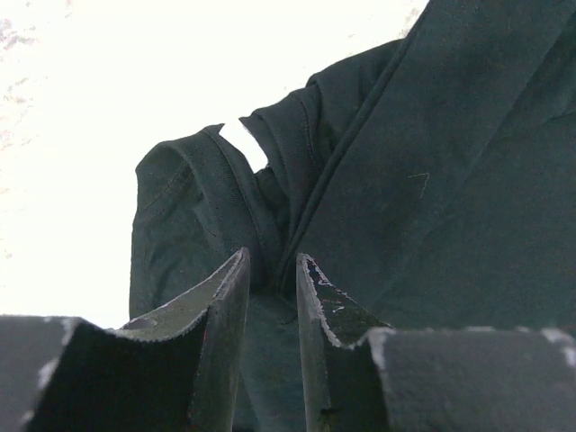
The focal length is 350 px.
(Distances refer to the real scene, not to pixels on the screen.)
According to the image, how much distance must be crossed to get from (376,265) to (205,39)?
6.14 inches

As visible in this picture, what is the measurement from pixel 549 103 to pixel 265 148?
0.159 m

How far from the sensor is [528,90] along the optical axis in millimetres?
191

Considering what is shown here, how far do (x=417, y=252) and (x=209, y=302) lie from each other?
169mm

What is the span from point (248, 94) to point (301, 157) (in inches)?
1.99

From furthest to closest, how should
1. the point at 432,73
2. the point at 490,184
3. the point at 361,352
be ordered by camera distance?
the point at 490,184 > the point at 432,73 > the point at 361,352

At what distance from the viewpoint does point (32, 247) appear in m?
0.216

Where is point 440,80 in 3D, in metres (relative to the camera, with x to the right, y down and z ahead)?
(0.080, -0.071, 0.181)

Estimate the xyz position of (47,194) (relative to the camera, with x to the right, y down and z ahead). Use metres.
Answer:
(-0.143, -0.014, 0.208)

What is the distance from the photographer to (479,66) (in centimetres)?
17.9

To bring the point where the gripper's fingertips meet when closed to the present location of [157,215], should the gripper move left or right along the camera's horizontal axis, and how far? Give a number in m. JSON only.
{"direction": "left", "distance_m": 0.066}

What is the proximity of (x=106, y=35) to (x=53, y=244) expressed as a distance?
5.02 inches

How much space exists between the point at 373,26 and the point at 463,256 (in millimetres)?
151

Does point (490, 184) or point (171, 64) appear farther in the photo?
point (490, 184)

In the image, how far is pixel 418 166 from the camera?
18.7 centimetres

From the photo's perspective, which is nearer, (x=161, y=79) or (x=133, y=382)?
(x=133, y=382)

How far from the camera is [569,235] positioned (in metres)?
0.230

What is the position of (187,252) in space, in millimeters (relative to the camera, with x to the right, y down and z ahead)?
(-55, 19, 196)

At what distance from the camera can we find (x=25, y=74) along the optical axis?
190 mm

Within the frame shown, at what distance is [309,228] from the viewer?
185mm

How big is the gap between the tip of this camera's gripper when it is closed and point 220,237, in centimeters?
4.3

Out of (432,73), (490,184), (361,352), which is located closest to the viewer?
(361,352)

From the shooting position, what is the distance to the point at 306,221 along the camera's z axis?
184 millimetres

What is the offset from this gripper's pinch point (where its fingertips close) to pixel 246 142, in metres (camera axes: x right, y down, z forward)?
(-0.015, -0.056, 0.029)

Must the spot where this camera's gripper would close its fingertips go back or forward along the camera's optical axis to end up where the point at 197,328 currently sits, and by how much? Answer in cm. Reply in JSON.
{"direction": "back", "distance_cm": 7.8}

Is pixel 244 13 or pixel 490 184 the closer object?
pixel 244 13

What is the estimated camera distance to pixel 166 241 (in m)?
0.198
